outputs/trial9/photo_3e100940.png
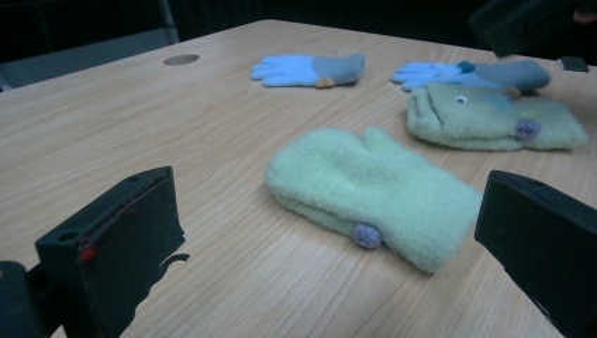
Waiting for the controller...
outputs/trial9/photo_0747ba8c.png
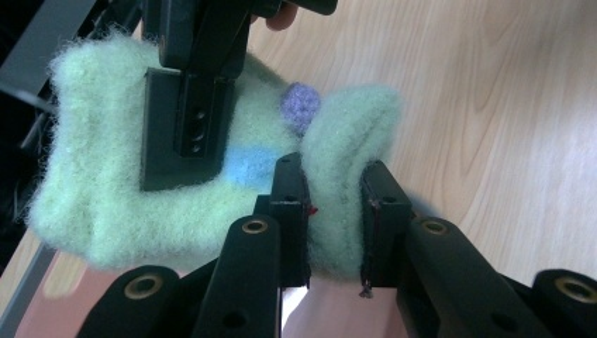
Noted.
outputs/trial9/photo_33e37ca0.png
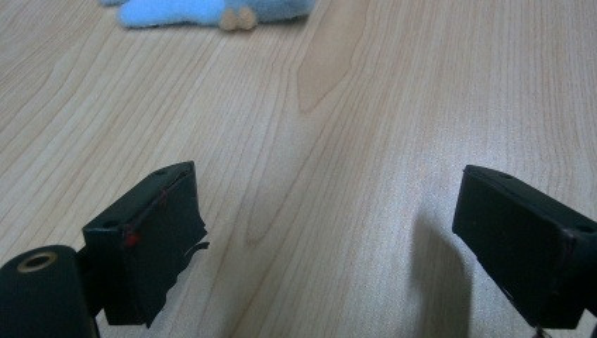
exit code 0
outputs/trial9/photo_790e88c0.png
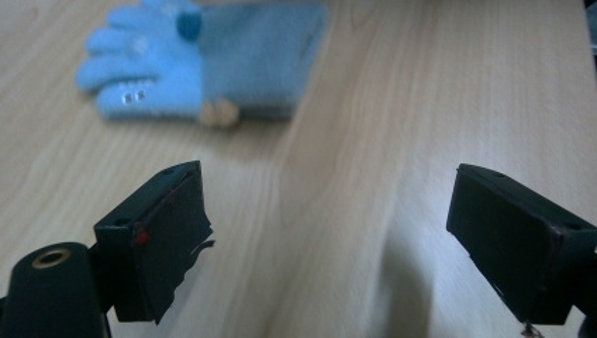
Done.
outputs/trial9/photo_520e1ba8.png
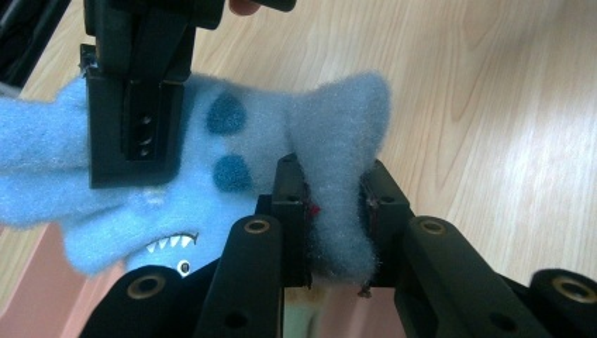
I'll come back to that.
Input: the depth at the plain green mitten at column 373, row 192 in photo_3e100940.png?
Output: The plain green mitten at column 373, row 192 in photo_3e100940.png appears at a camera distance of 16.5 cm.
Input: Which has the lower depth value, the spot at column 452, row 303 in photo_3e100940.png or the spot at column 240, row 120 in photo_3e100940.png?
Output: Between the spot at column 452, row 303 in photo_3e100940.png and the spot at column 240, row 120 in photo_3e100940.png, the one that comes first in depth is the spot at column 452, row 303 in photo_3e100940.png.
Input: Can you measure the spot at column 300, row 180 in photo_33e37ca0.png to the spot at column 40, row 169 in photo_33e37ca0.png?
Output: The actual distance between the spot at column 300, row 180 in photo_33e37ca0.png and the spot at column 40, row 169 in photo_33e37ca0.png is close to 10.8 cm.
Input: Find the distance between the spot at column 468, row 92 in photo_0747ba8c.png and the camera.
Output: Relative to the camera, the spot at column 468, row 92 in photo_0747ba8c.png sits at a depth of 22.5 cm.
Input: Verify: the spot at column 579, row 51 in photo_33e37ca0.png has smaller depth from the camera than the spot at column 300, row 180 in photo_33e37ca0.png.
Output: no
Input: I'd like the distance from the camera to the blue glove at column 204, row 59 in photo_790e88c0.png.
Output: The estimated depth of the blue glove at column 204, row 59 in photo_790e88c0.png from the camera is 15.1 cm.
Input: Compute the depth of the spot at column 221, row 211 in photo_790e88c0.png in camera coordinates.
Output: In camera coordinates, the spot at column 221, row 211 in photo_790e88c0.png has a depth of 13.2 cm.
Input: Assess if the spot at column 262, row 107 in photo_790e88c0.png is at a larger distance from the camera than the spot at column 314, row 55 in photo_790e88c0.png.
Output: no
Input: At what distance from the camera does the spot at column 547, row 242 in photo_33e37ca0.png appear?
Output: The distance from the camera to the spot at column 547, row 242 in photo_33e37ca0.png is 6.1 cm.
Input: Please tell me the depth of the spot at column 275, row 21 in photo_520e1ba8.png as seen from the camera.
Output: Measured from the camera, the spot at column 275, row 21 in photo_520e1ba8.png is 28.4 cm away.
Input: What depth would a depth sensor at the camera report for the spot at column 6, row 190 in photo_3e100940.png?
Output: Measured from the camera, the spot at column 6, row 190 in photo_3e100940.png is 21.1 cm away.
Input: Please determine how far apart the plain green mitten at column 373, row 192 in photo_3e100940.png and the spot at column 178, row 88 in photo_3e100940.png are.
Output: As the crow flies, the plain green mitten at column 373, row 192 in photo_3e100940.png to the spot at column 178, row 88 in photo_3e100940.png is 27.7 cm.
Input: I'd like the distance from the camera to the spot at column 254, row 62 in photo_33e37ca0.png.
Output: The camera sees the spot at column 254, row 62 in photo_33e37ca0.png at a depth of 14.7 cm.
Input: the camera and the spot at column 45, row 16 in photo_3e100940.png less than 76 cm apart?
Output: no
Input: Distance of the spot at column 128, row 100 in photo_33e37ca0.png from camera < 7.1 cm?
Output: no
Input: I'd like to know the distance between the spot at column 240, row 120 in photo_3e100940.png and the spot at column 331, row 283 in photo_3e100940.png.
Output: The actual distance between the spot at column 240, row 120 in photo_3e100940.png and the spot at column 331, row 283 in photo_3e100940.png is close to 17.9 cm.
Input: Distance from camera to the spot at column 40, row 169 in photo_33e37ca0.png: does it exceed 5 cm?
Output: yes
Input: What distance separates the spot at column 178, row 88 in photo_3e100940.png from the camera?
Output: From where the picture was taken, the spot at column 178, row 88 in photo_3e100940.png is about 34.8 cm away.
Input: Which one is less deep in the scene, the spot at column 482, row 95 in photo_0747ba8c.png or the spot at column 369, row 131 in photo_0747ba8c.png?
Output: For the spot at column 482, row 95 in photo_0747ba8c.png versus the spot at column 369, row 131 in photo_0747ba8c.png, closer to the camera is the spot at column 369, row 131 in photo_0747ba8c.png.
